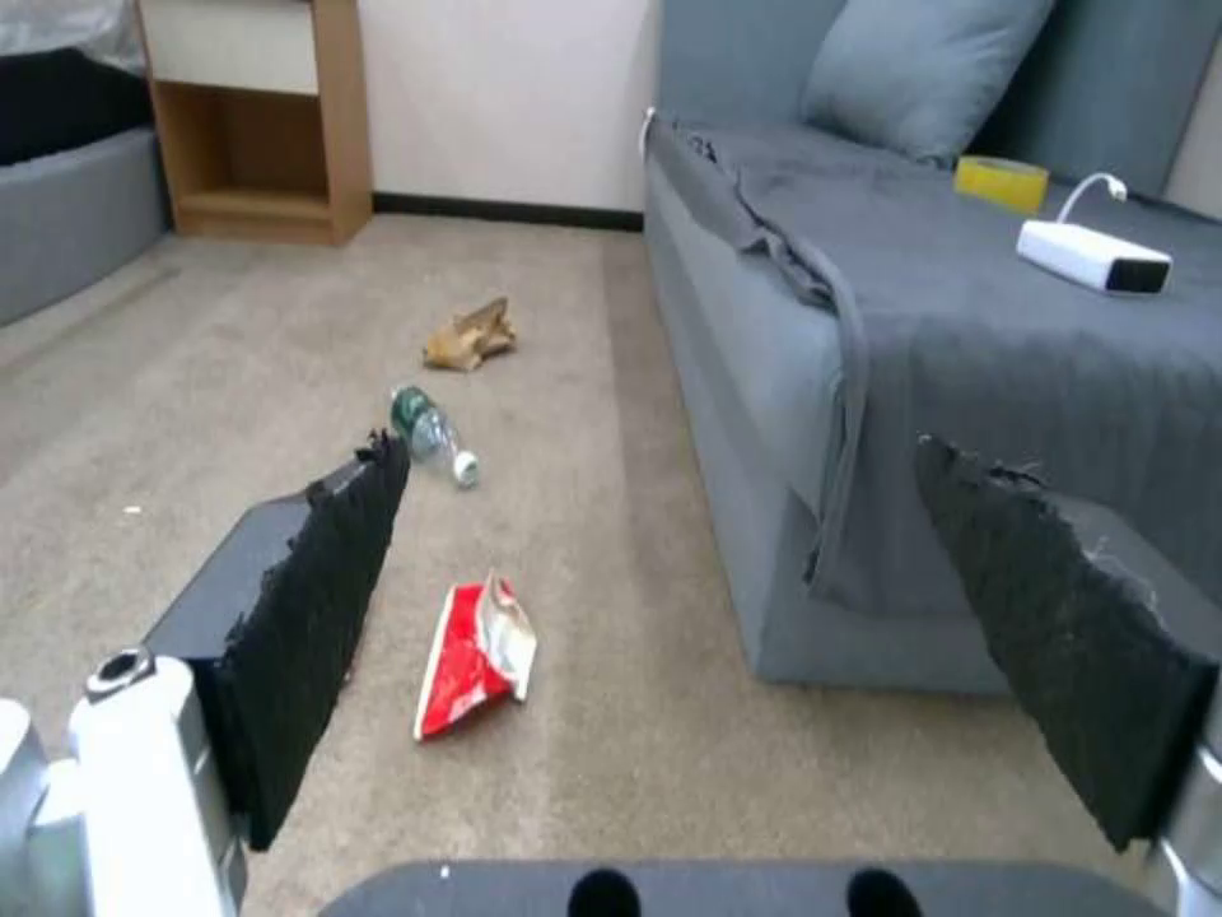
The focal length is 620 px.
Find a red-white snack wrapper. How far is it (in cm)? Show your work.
Pixel: (481, 657)
Endpoints: (430, 650), (530, 672)
Size in pixels = √((530 − 430)² + (672 − 650)²) = 102 px
True size ≈ 9.8 cm
Distance = focal length × true size ÷ size in pixels = 620 × 9.8 ÷ 102 = 59.6 cm
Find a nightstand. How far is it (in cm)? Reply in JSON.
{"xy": [256, 80], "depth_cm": 144.9}
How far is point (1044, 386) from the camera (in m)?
0.464
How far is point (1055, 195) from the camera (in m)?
0.963
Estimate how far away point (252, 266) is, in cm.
143.8
